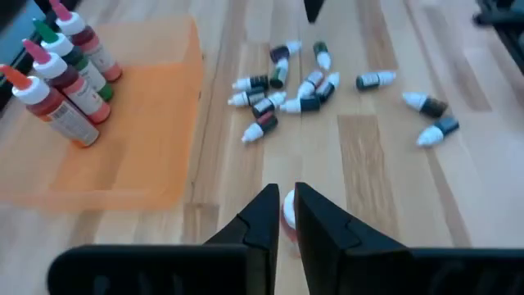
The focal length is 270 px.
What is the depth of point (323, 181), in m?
0.283
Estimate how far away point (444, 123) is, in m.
0.283
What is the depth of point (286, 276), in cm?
23.9
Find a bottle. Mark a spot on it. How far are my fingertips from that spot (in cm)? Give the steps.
Where the fingertips would meet: at (288, 196), depth ≈ 11.0 cm
Bottle: at (44, 101), depth ≈ 27.6 cm
Ahead = object depth - fingertip depth = 27.6 - 11.0 = 16.6 cm
Right of the fingertips ≈ -24.1 cm
Down from the fingertips ≈ -7.1 cm
Total distance = √(ahead² + right² + down²) = √(16.6² + (-24.1)² + (-7.1)²) = 30.1 cm
